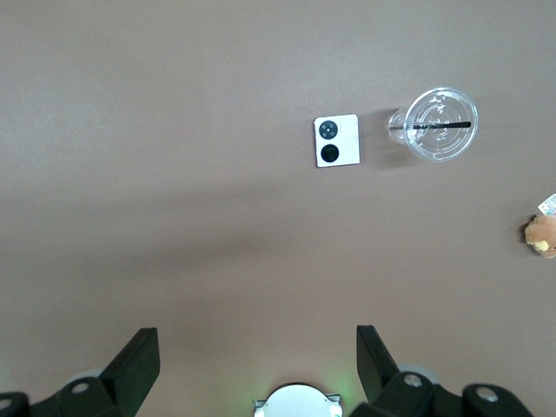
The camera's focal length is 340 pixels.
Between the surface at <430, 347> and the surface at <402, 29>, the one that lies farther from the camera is the surface at <430, 347>.
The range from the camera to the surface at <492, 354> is 27 inches.
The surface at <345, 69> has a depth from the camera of 22 inches.
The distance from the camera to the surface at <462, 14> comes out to 21 inches.
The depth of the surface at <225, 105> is 23 inches.
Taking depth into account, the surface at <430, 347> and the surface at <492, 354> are 5 inches apart.
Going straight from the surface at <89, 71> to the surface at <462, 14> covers 25 inches.
